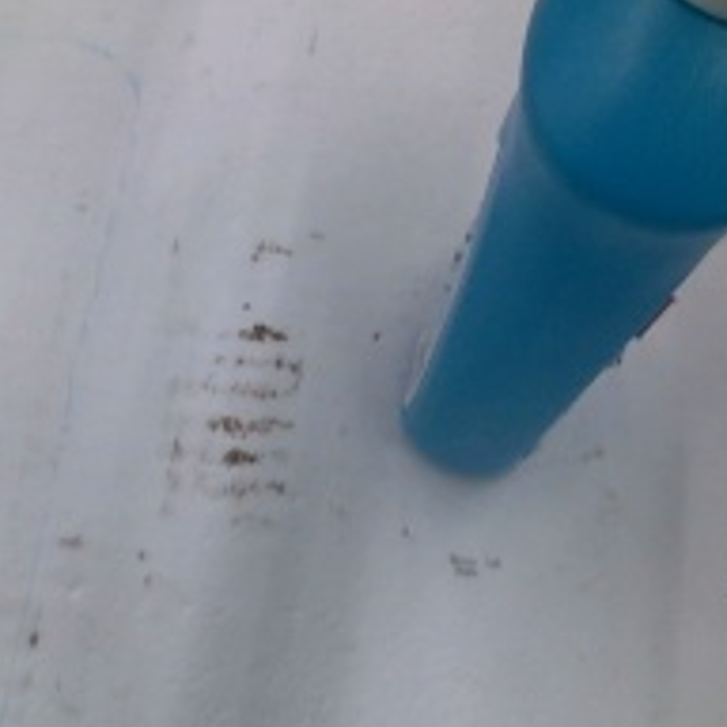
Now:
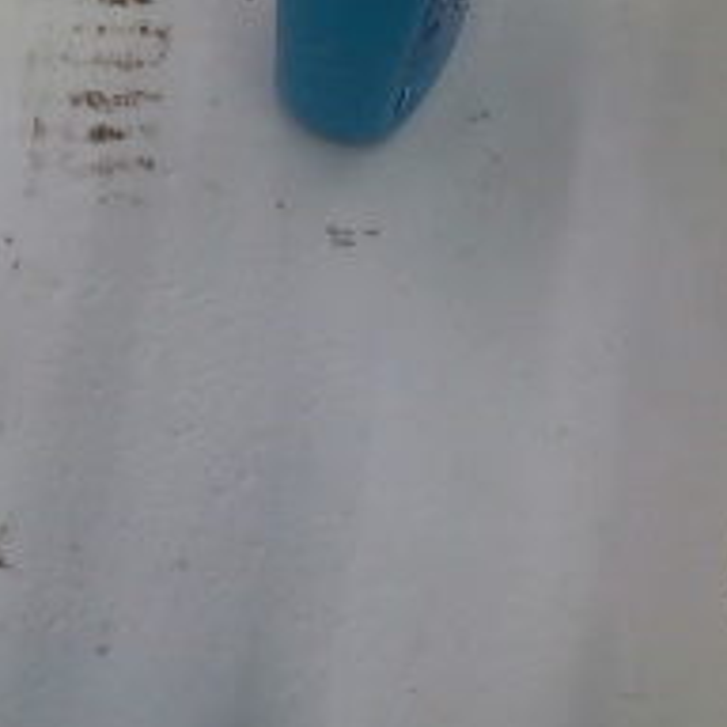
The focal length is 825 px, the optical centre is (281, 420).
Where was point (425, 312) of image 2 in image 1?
[549, 646]
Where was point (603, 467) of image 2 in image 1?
out of view
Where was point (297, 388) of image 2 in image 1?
[421, 720]
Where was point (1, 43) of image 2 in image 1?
[148, 370]
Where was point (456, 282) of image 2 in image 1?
[578, 616]
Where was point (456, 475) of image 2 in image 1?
out of view
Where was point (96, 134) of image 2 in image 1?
[231, 457]
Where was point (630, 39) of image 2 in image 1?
out of view
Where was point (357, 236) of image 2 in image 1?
[479, 566]
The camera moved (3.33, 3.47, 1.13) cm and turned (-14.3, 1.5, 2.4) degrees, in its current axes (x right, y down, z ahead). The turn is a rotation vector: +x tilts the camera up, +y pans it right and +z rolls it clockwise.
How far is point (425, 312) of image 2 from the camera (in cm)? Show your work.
Same point in image 1: (549, 646)
Lens distortion: small
Without the rotation = (549, 646) rotated by (14.3, -1.5, -2.4) degrees = (521, 423)
Disparity in y = 423 - 312 = 111 px
Pixels from centre = 423 - 420 = 3 px
Depth = (focal length * move down - pixels from centre * move ahead) / disparity = (825 * 3.47 - 3 * 1.13) / 111 = (2862.75 - 3.39) / 111 = 2859.36 / 111 = 25.8 cm
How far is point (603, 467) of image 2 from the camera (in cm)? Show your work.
Same point in image 1: out of view, so can't triangulate
Depth by eye: about 25.2 cm
